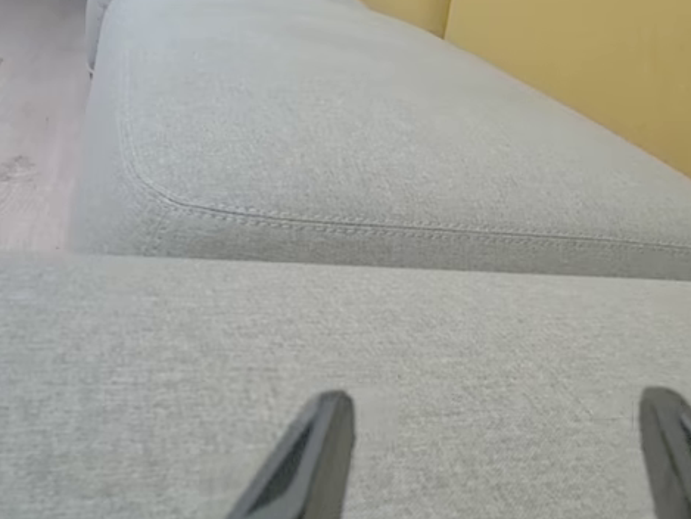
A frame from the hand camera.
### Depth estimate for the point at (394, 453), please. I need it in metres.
Close to 0.169 m.

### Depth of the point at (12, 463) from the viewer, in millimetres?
About 155 mm.

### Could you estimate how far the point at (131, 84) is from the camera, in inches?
The depth is 25.6 in.

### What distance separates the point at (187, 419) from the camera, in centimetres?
It's 17.5 cm away.

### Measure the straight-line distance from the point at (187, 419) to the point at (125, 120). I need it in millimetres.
Estimated: 425 mm.

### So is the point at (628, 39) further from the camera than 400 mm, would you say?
Yep.

